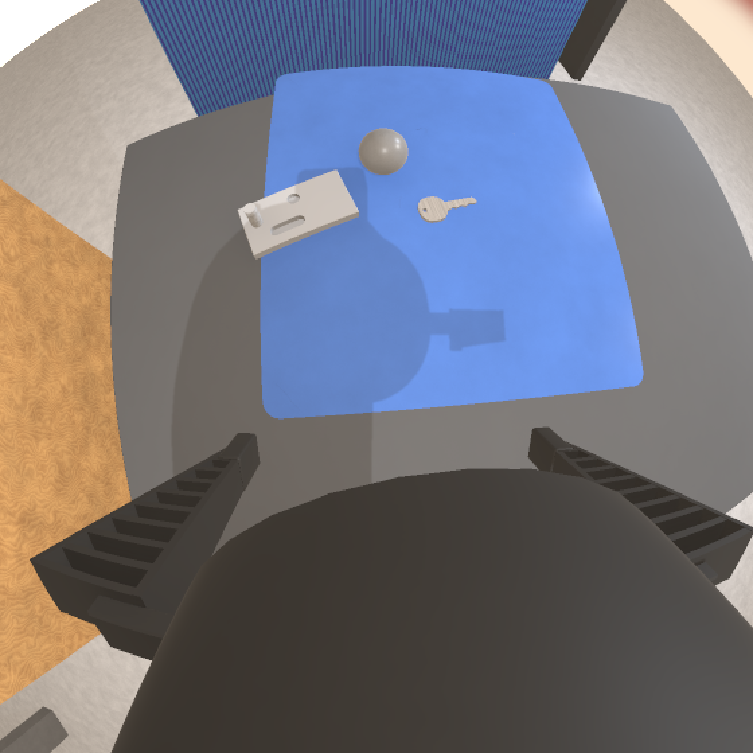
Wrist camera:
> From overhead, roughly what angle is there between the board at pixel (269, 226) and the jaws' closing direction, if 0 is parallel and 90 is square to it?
About 23 deg
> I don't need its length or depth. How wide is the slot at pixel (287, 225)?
About 0.010 metres
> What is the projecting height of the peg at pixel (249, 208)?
About 0.024 metres
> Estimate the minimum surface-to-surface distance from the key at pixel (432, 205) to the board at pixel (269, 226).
About 0.051 metres
